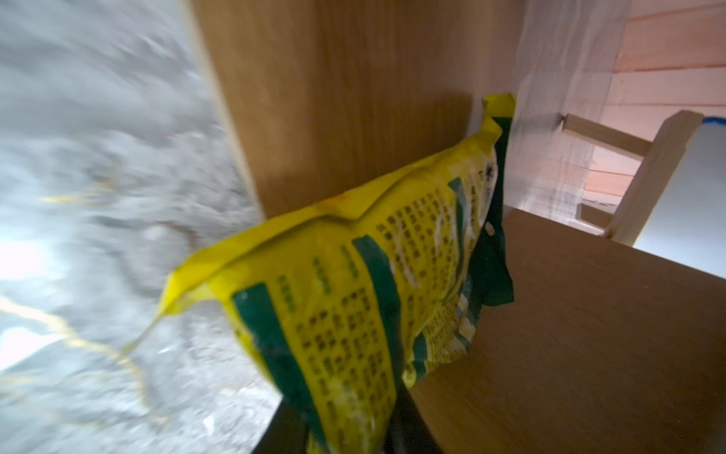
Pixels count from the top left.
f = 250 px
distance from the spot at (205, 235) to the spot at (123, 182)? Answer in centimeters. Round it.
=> 3
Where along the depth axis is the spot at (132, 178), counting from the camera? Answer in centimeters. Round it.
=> 7
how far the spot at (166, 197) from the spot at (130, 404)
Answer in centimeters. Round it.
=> 8
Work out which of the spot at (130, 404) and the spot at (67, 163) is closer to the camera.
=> spot at (67, 163)
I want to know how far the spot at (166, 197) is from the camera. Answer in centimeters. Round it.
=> 8
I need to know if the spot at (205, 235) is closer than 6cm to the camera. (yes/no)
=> no
